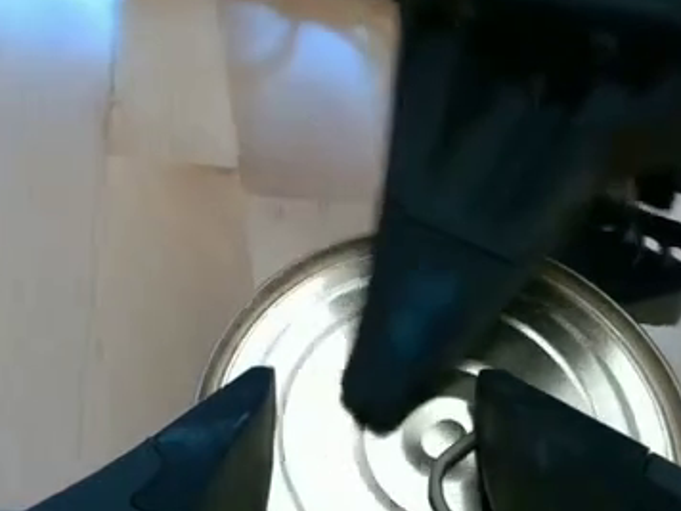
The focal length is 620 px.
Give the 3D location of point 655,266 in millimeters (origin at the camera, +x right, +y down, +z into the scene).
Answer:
(78, 3, 156)

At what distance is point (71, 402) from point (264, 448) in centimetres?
4.9

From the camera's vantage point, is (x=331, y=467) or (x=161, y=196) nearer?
(x=331, y=467)

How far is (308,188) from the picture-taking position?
17.5 cm

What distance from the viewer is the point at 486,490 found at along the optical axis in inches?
3.98

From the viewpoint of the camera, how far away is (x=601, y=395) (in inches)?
4.58

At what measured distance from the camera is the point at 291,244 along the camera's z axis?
15.9 cm

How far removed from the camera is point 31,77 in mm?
171

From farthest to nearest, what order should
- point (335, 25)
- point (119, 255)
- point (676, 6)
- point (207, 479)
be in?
point (335, 25) > point (119, 255) > point (676, 6) > point (207, 479)

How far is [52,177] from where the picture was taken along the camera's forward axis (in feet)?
0.492

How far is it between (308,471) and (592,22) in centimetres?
8.3

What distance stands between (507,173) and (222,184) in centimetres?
9.2

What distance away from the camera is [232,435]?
0.076m

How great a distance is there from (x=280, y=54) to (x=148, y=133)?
65 millimetres

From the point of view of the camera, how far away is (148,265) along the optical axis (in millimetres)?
142

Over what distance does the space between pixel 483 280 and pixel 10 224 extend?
0.105m

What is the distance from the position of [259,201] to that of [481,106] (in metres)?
0.082

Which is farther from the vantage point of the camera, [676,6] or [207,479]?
[676,6]

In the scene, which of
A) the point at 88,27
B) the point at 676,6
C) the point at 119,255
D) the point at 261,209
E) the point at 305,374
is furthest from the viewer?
the point at 88,27

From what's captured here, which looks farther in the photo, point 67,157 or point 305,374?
point 67,157

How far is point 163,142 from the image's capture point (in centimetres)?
17.0

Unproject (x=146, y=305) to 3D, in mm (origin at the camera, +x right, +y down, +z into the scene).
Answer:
(-43, 11, 134)

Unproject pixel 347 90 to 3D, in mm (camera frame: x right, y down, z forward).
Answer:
(2, -55, 213)
